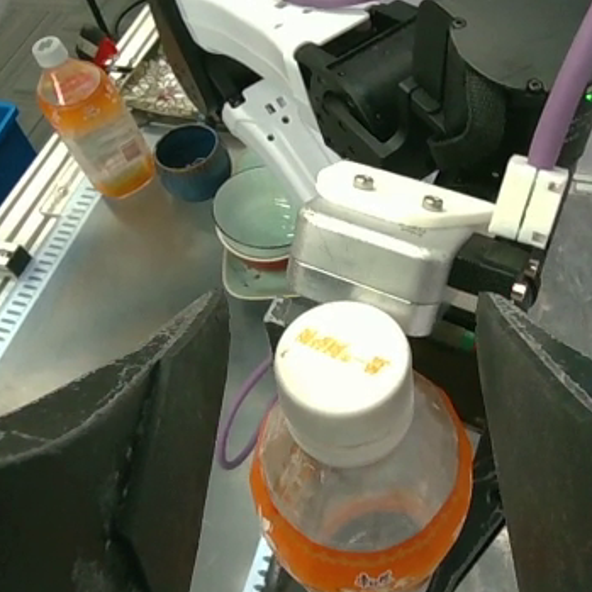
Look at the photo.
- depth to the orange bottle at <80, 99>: 69.7 cm.
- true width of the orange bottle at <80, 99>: 7.6 cm.
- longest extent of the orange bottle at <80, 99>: 19.8 cm.
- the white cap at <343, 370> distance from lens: 13.8 cm.
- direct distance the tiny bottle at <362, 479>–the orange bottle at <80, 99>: 64.7 cm.
